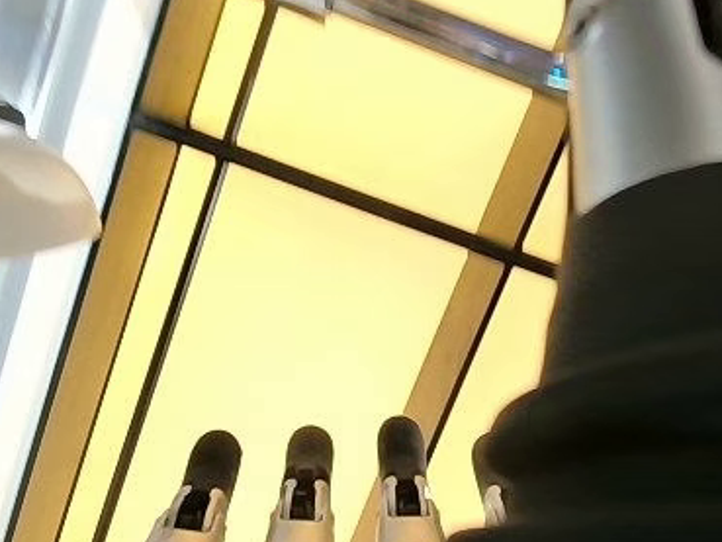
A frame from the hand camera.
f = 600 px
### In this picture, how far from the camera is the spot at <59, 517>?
Around 47.7 cm.

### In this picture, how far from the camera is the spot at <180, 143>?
Around 43.1 cm.

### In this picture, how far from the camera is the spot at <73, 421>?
Around 46.2 cm.

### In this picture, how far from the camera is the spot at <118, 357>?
Around 45.8 cm.

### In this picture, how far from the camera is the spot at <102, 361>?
Around 45.6 cm.

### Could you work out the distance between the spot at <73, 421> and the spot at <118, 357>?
Around 6.4 cm.

